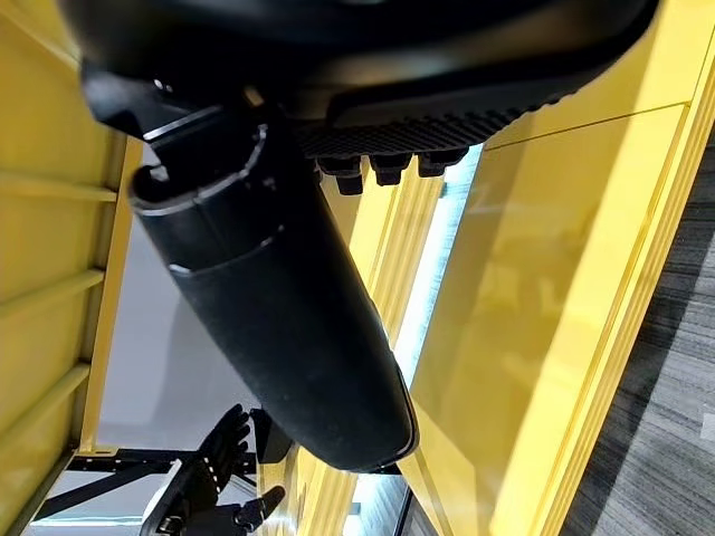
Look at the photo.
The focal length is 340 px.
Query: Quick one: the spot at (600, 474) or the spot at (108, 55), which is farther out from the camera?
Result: spot at (600, 474)
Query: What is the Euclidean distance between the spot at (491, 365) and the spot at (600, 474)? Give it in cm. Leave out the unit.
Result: 26.4
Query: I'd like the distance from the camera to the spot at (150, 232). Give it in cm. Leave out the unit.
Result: 6.4
